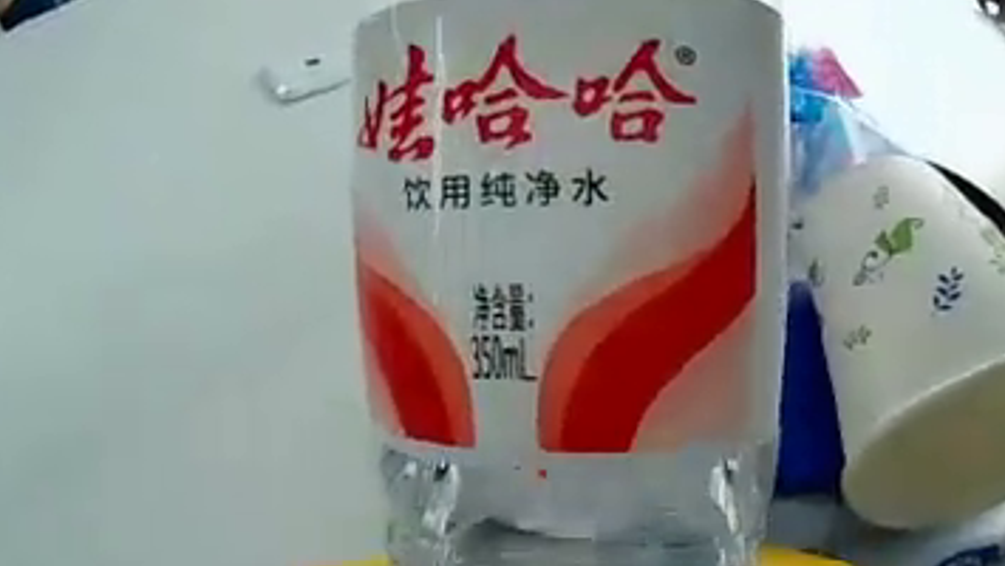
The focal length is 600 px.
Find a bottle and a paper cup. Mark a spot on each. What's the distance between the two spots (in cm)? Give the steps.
Bottle: pixel (567, 182), depth ≈ 5.7 cm
Paper cup: pixel (969, 374), depth ≈ 8.5 cm
Gap across the image ≈ 7.4 cm
Depth gap = 8.5 - 5.7 = 2.8 cm
Total distance = √(gap across the image² + depth gap²) = √(7.4² + 2.8²) = 7.9 cm
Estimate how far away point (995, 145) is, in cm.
32.0
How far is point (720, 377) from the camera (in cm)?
6.4
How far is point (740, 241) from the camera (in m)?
0.062
